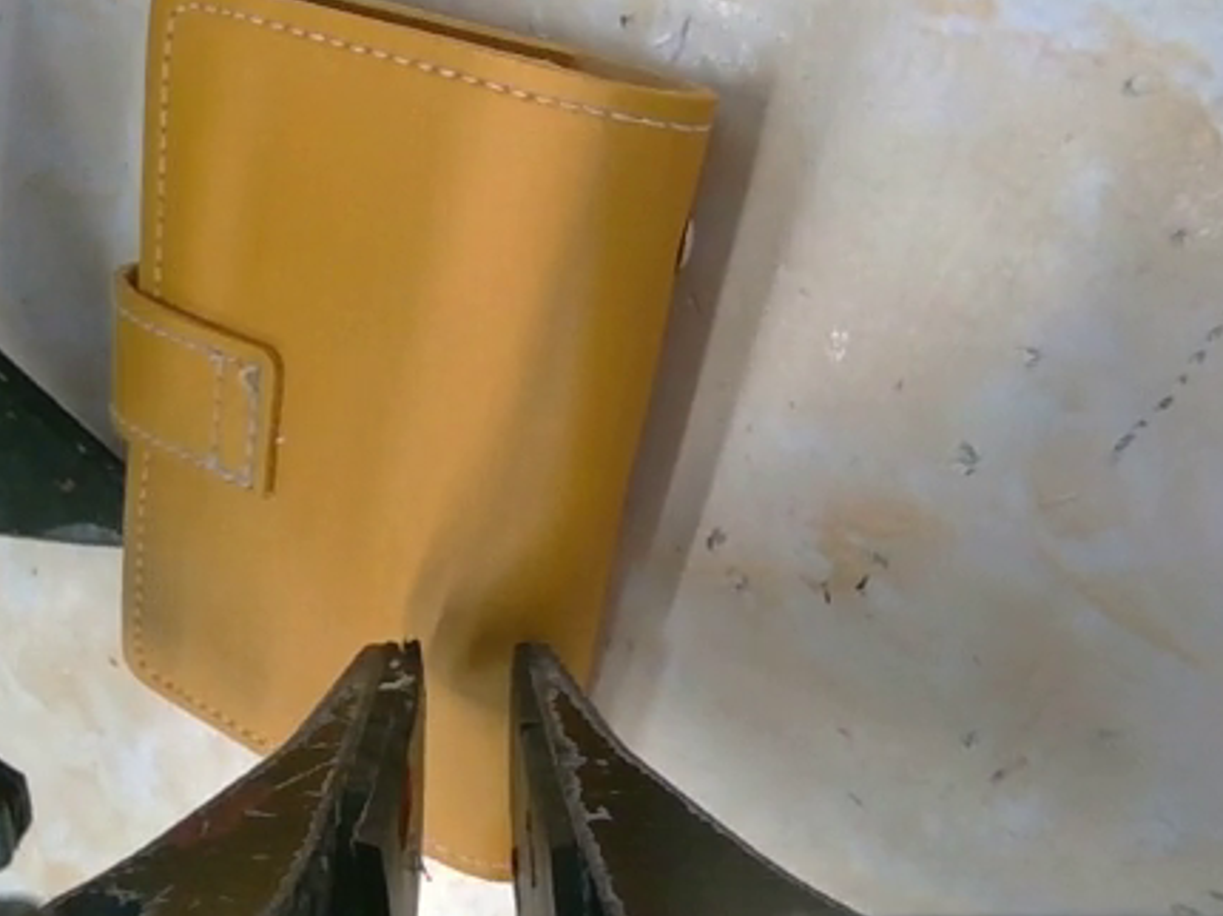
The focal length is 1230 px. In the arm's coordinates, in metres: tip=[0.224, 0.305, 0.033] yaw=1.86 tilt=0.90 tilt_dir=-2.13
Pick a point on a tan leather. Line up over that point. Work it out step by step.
Tan leather: at (419, 177)
Spot straight below the gripper: (481, 660)
Error right in the image: about -0.005 m
Error up in the image: about 0.058 m
Image right, in the arm's axes = (cos(yaw), sin(yaw)) = (cos(1.86), sin(1.86)) = (-0.285, 0.958)
Image up, in the arm's axes = (-sin(yaw), cos(yaw)) = (-0.958, -0.285)
Move = error right * image right + error up * image up = -0.005 * (-0.285, 0.958) + 0.058 * (-0.958, -0.285) = (-0.054, -0.021) m
Target = tip + move = (0.224, 0.305) + (-0.054, -0.021) = (0.170, 0.284) m
Distance to move = sqrt((-0.054)^2 + (-0.021)^2) = 0.058 m
Lined up to begin with (within 0.02 m)? 0.058 >= 0.02, so no
